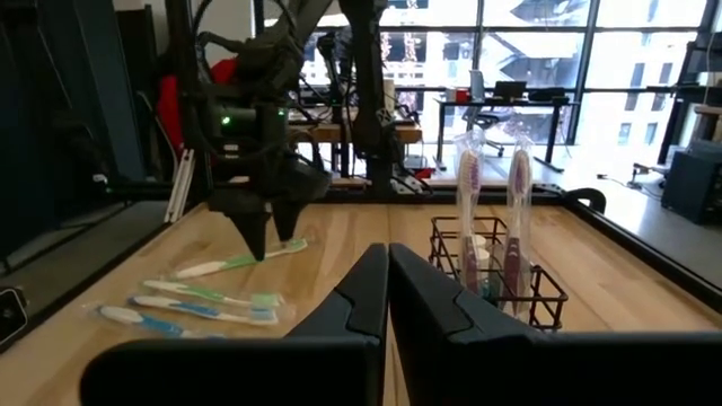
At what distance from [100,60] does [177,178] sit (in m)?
3.116

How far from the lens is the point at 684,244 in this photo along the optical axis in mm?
2282

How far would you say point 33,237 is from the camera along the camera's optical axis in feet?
7.343

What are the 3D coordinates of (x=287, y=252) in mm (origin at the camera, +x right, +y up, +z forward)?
(-104, -76, 530)

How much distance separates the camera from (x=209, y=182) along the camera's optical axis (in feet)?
2.380

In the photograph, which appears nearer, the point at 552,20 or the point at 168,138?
the point at 168,138

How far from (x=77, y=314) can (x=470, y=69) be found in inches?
172.92

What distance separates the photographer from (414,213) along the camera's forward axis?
67.5cm

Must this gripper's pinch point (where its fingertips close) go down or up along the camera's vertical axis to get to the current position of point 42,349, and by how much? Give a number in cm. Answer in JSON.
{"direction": "down", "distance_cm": 12.2}

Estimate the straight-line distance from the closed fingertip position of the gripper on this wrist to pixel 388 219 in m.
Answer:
0.543

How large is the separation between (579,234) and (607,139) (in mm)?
4393

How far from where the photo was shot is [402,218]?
0.656 meters

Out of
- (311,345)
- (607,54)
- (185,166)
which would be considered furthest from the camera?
(607,54)

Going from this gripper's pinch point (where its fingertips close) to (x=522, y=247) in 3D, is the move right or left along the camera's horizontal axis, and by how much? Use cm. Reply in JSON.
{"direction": "right", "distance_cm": 10.9}

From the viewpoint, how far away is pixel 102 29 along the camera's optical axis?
2.988 meters

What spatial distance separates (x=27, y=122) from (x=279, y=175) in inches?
106.98

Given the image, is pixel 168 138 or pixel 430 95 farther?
pixel 430 95

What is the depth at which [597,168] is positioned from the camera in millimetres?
3662

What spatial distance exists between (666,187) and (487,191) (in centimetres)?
308.3

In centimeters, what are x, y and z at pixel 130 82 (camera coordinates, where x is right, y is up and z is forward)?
(-207.6, 105.5, 328.8)

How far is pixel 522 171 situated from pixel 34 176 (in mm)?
2968

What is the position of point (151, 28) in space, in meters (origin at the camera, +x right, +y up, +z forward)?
(-1.843, 1.515, 3.219)

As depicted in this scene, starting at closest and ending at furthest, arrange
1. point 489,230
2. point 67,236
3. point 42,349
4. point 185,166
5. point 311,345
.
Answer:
point 311,345 → point 42,349 → point 489,230 → point 185,166 → point 67,236

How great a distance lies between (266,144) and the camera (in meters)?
0.444

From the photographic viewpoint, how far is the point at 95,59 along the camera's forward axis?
114.61 inches

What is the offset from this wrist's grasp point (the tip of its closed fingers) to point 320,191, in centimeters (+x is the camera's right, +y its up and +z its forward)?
(-6.0, 2.9, 37.1)

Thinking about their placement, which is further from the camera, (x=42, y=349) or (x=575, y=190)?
(x=575, y=190)
